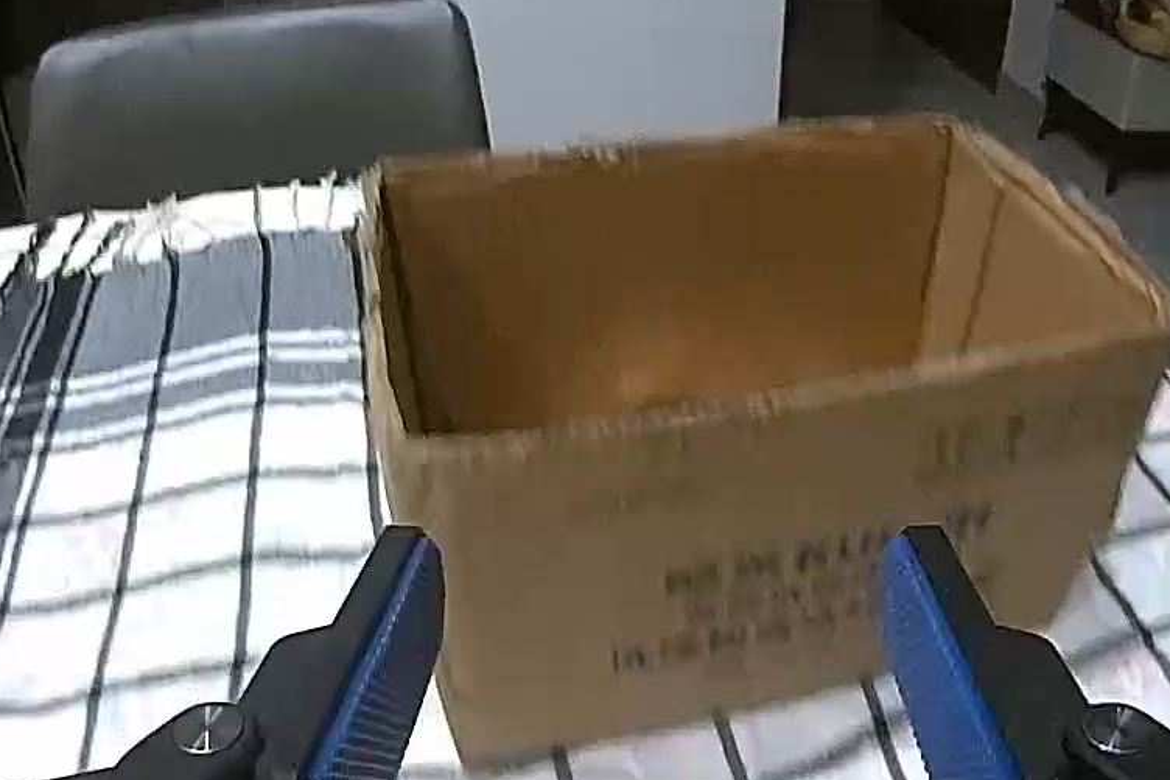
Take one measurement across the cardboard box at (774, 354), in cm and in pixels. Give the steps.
True size ≈ 20.1 cm
Edge pixels: (754, 133), (805, 691)
Size in the image = √((805 - 754)² + (691 - 133)²) = 560 px
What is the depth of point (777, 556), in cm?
25.9
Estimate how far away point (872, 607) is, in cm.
29.1
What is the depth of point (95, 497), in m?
0.387
